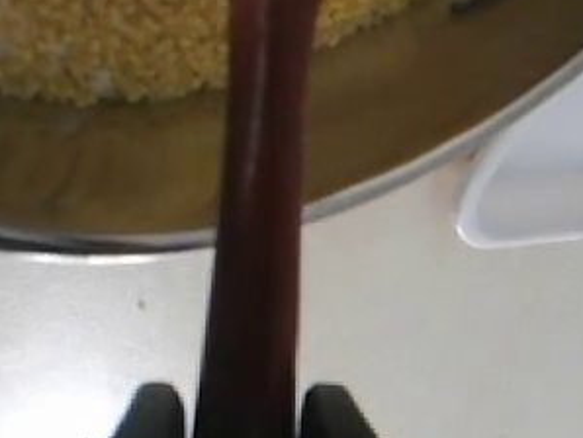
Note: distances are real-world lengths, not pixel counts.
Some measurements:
distance from point (155, 397) to point (343, 219)	16 centimetres
distance from point (243, 360) to point (435, 135)	5 centimetres
distance from point (282, 175) to point (562, 133)	20 centimetres
